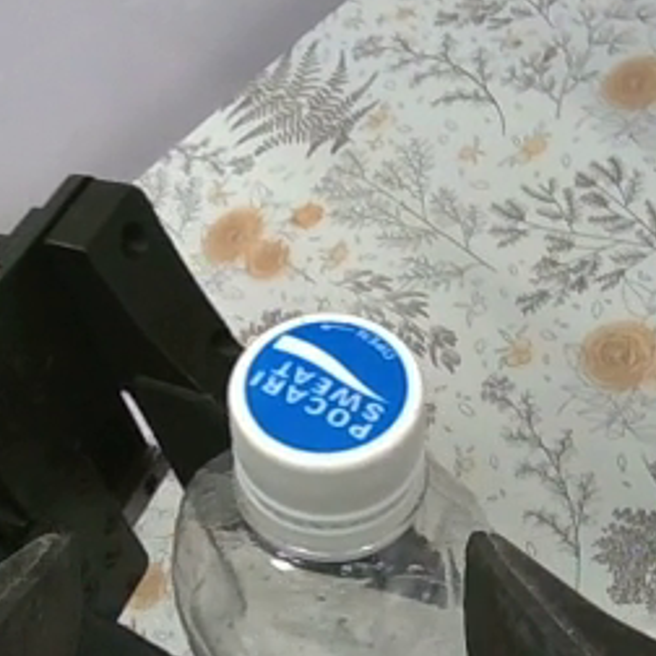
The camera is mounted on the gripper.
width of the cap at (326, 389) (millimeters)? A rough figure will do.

28

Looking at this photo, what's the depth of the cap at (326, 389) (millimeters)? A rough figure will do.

151

